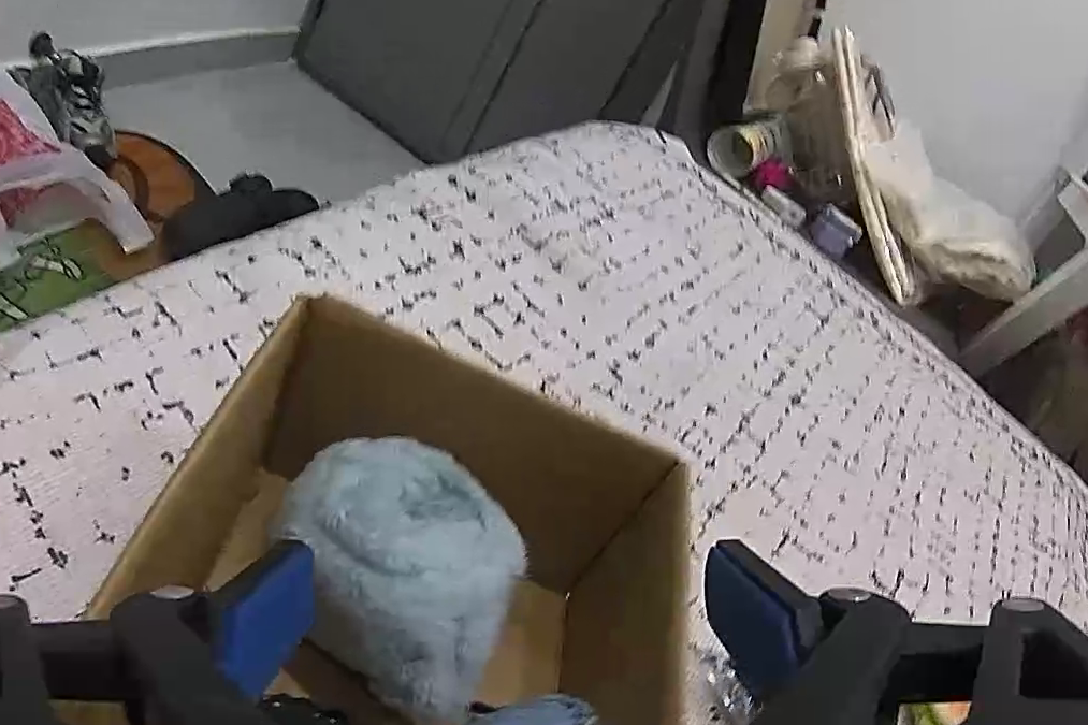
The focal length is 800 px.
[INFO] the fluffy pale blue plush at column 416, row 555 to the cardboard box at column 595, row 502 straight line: 9.0 cm.
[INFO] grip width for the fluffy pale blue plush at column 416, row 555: 7.8 cm.
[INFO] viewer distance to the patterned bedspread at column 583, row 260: 53.7 cm.
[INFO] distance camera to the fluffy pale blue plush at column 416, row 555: 23.6 cm.
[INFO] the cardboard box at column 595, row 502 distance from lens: 30.1 cm.
